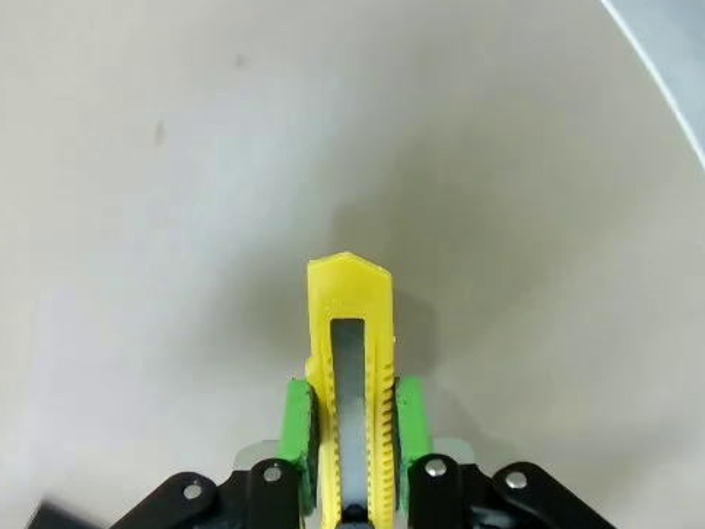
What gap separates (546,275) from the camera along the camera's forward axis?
0.172m

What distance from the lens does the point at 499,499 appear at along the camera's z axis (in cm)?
9.5

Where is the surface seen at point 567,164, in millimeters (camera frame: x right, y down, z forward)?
(69, -32, 158)

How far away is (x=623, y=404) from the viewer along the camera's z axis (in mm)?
193

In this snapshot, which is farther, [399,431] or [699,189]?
[699,189]

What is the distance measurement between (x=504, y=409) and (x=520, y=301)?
46 mm

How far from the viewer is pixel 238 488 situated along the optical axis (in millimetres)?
102

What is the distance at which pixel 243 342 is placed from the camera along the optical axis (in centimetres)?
18.0

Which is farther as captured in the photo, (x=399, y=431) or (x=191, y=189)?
(x=191, y=189)

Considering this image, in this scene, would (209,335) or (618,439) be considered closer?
(209,335)

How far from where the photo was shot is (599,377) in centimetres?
18.8

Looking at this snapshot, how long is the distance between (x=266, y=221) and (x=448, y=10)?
0.280ft

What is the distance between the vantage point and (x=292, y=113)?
15.1 centimetres

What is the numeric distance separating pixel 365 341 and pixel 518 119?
3.28 inches

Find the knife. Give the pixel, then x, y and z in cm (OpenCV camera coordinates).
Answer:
[353,399], at (0.0, 3.5, 13.2)

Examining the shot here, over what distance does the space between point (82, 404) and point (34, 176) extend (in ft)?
0.311

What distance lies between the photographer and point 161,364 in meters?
0.183

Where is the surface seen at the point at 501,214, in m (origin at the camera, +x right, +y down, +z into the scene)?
(0.048, -0.016, 0.164)
